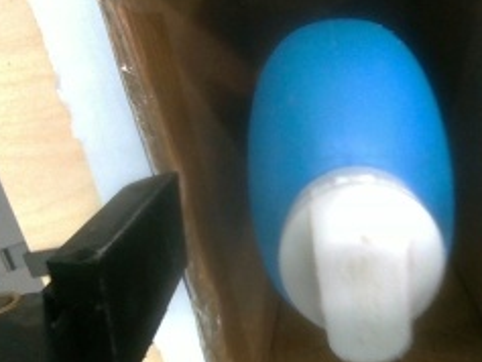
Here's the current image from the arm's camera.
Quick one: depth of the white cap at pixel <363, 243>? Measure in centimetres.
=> About 7.7 cm.
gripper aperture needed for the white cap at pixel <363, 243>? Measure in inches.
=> Something like 1.2 in.
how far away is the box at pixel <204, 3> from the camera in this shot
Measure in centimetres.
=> Approximately 17.1 cm.
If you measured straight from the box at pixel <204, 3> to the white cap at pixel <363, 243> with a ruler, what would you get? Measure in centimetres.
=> Looks like 13.3 cm.
